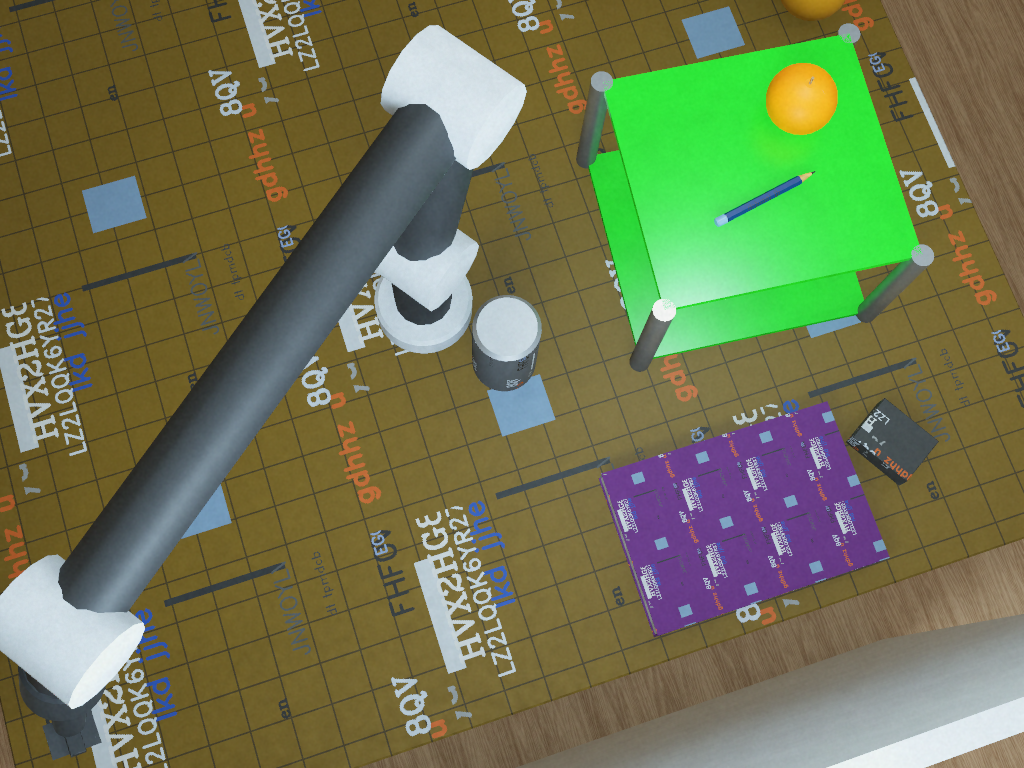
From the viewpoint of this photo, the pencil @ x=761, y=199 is 1.16 m away.
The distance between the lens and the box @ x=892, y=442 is 1.26 m.
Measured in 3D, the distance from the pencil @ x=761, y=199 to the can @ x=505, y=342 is 0.27 m.
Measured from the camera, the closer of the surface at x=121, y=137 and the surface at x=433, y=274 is the surface at x=433, y=274.
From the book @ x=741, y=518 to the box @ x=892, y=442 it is 0.18 m.
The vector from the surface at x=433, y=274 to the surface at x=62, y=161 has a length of 0.49 m.
